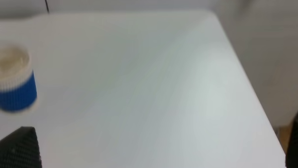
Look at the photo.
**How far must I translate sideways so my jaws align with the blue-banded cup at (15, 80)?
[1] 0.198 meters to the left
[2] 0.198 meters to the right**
[1]

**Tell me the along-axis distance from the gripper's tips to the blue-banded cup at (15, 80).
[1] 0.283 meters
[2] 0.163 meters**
[1]

